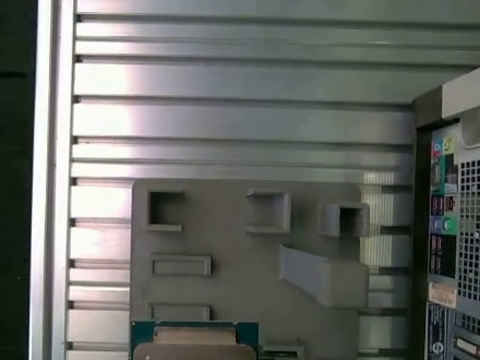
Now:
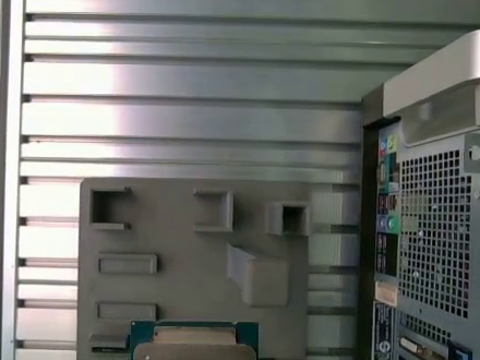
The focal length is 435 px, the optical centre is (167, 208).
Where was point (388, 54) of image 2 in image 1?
[438, 55]
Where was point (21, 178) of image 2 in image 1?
[71, 179]
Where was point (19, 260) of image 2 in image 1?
[69, 261]
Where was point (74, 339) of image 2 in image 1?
[125, 341]
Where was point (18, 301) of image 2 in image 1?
[68, 303]
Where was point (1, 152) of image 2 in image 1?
[52, 153]
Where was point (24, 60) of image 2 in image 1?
[75, 61]
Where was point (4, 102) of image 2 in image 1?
[55, 102]
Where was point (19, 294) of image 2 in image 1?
[69, 295]
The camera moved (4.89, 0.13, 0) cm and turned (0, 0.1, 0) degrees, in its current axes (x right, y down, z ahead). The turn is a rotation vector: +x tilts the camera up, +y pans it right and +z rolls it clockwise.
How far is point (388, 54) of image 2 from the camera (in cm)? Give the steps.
Match in image 1: (438, 55)
Lens distortion: too large to triangulate
Estimated depth ≈ 41.8 cm
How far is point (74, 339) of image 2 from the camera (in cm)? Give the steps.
Match in image 1: (125, 341)
Lens distortion: small
Corrected for the turn = (125, 341) rotated by (0, -0.1, 0) degrees = (124, 341)
Shift in x = 124 − 74 = 50 px
Pixels from centre = 124 − 167 = -43 px
Depth = (focal length × move right − pixels from centre × move ahead) ÷ shift = (435 × 4.89 − (-43) × 0) ÷ 50 = (2127.15 − 0) ÷ 50 = 2127.15 ÷ 50 = 42.5 cm
